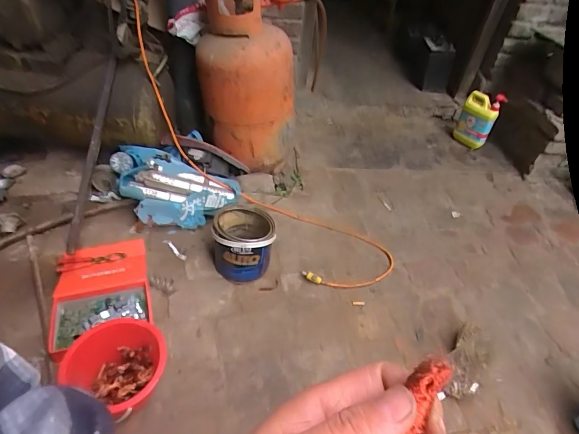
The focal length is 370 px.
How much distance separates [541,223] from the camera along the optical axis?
4.107 ft

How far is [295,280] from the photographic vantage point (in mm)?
1023

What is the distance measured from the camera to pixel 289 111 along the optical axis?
1221 mm

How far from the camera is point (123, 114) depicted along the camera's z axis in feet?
3.73

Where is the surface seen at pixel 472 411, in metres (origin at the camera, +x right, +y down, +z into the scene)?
(0.384, 0.407, 0.777)

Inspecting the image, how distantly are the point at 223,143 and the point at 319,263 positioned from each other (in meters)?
0.53

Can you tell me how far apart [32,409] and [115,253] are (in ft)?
2.74

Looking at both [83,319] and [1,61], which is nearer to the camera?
[83,319]

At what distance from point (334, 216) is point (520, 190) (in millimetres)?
739

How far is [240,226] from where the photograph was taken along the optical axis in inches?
42.32

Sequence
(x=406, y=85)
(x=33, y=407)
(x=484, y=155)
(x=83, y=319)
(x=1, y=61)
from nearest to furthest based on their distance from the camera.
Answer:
(x=33, y=407) < (x=83, y=319) < (x=1, y=61) < (x=484, y=155) < (x=406, y=85)

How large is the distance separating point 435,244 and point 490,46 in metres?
1.05

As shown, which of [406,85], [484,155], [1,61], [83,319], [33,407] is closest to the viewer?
[33,407]

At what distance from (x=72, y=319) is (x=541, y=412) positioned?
1075mm

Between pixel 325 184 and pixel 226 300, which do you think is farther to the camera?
pixel 325 184

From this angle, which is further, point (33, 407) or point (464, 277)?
point (464, 277)

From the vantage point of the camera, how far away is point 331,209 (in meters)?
1.22

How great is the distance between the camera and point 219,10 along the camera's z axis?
39.88 inches

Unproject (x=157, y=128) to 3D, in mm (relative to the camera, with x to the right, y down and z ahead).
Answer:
(-414, -277, 1162)

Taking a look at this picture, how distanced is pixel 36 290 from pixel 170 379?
44.7 cm

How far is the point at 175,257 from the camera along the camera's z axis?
41.42 inches

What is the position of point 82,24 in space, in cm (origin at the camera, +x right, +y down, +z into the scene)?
(-62.7, -58.4, 112.5)

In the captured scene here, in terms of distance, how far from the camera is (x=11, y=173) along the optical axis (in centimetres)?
123.3
